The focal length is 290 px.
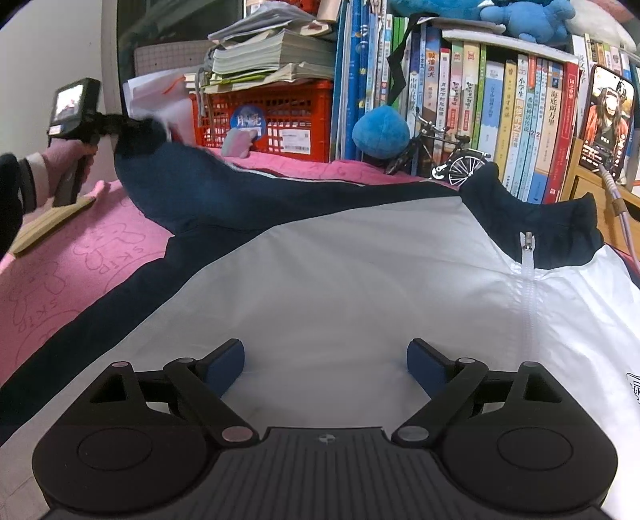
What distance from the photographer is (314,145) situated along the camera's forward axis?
1.460 ft

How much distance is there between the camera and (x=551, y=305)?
0.172m

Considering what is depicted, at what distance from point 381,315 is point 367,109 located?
344mm

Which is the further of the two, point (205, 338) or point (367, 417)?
point (205, 338)

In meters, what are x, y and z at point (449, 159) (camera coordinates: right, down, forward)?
(0.168, -0.157, 0.366)

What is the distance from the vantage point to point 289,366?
138 mm

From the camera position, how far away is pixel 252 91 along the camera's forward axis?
452 mm

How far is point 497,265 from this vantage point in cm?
21.3

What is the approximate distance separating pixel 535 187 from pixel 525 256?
18.2cm

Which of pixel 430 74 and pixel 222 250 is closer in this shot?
pixel 222 250

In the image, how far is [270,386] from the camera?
0.128 m

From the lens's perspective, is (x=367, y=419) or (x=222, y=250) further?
(x=222, y=250)

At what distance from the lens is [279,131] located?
46.8 centimetres

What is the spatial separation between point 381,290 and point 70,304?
0.800 ft

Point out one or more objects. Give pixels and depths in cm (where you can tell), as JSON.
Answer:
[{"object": "bookshelf", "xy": [500, 100], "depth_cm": 31.3}, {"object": "red crate", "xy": [280, 116], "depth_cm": 45.2}, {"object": "pink bedcover", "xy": [60, 256]}, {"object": "jacket", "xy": [340, 272], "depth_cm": 20.1}, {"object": "wooden board", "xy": [52, 224]}]

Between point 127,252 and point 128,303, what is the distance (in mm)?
103

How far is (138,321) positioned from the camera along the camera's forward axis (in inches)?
6.16

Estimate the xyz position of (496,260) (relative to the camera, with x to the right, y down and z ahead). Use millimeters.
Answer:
(138, -11, 218)
